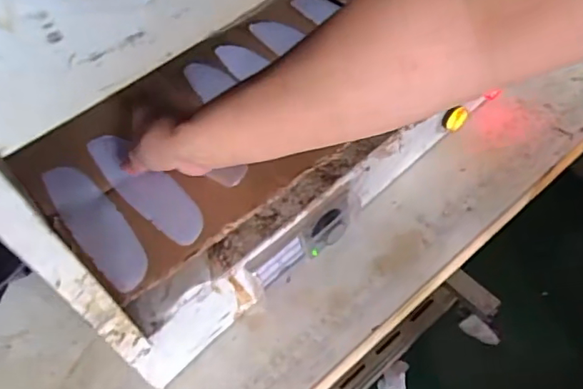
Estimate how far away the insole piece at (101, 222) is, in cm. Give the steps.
Edges: (56, 167), (139, 284)
Real size ≈ 12.4 cm
Apparent size = √((139 − 56)² + (284 − 167)²) = 143 px
Focal length ≈ 560 px
Distance from the camera = focal length × real size / apparent size = 560 × 12.4 / 143 = 48.6 cm
